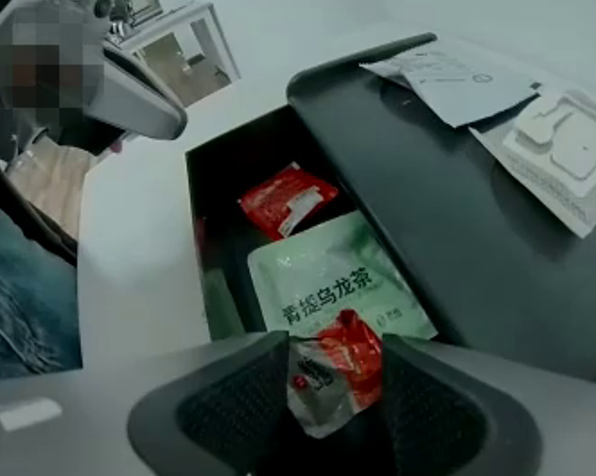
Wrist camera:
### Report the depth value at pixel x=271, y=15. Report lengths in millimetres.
roughly 815 mm

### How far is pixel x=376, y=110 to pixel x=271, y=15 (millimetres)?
roughly 1009 mm

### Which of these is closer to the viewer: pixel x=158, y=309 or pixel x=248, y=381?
pixel x=248, y=381

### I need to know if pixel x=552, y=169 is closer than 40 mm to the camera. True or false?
false

